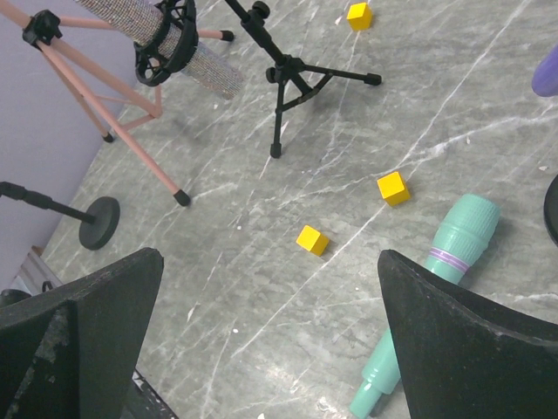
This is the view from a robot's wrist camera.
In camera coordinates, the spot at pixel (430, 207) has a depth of 16.0in.
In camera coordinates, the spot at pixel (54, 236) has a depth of 33.4in.
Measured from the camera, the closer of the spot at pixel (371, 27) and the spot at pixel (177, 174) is the spot at pixel (371, 27).
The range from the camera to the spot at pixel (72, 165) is 34.7in.
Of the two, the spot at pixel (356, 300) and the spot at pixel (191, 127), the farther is the spot at pixel (191, 127).
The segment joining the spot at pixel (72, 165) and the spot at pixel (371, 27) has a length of 28.4in.
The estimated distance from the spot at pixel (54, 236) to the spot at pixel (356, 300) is 28.8in.
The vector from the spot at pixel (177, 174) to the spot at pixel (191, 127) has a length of 3.7in.
